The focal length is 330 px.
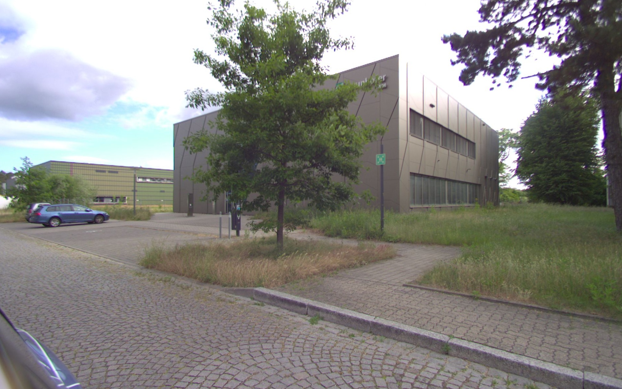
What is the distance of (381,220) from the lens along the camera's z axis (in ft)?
48.6

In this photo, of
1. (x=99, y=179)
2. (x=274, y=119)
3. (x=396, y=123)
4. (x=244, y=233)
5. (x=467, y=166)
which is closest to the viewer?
(x=274, y=119)

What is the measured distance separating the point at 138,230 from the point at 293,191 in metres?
12.8

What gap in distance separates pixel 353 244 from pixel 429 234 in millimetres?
2685

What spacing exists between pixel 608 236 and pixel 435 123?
16385mm

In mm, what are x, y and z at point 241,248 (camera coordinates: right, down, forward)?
(-2186, 1656, 10261)

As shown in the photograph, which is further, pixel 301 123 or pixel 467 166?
pixel 467 166

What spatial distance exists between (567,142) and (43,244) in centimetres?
5217

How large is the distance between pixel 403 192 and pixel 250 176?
13370mm

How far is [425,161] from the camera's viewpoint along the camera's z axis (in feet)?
74.6

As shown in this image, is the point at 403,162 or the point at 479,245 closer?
the point at 479,245

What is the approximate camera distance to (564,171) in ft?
132

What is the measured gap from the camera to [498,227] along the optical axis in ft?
48.1

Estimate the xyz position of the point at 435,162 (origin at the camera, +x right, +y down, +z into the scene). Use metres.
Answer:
(9.23, -2.33, 24.43)

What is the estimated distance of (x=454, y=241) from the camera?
10761mm

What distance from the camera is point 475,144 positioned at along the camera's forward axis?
110ft

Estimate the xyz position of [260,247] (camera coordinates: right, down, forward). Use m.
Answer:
(-1.55, 1.55, 9.97)

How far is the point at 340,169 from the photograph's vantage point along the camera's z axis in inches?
299

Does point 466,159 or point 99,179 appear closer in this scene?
point 466,159

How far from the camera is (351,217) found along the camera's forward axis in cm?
1638

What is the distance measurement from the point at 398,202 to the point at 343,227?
23.5 feet

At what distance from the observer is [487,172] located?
122 feet

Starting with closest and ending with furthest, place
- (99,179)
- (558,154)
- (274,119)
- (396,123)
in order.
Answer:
(274,119), (396,123), (558,154), (99,179)
